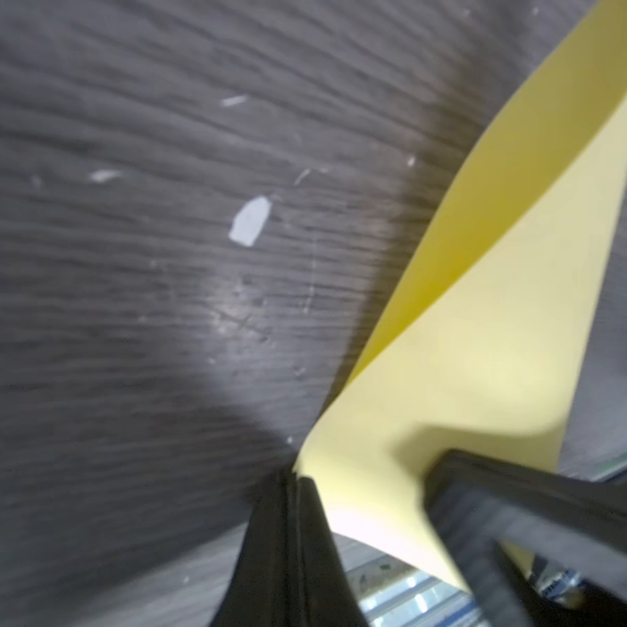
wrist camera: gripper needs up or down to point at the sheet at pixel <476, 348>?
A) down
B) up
B
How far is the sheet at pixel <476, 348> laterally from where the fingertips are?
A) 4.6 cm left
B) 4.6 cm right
B
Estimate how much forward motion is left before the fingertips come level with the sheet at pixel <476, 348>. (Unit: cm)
0.5 cm
